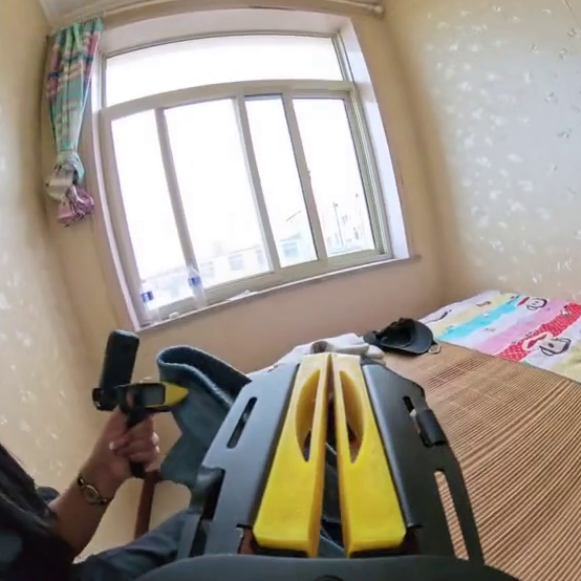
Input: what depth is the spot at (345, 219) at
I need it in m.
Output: 2.146 m
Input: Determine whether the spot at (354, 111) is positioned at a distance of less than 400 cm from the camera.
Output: Yep
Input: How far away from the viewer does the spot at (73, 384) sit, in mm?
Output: 1239 mm
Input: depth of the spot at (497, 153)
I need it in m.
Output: 1.405 m
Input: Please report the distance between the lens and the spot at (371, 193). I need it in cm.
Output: 214.5 cm
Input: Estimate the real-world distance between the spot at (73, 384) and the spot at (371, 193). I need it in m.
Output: 2.252 m
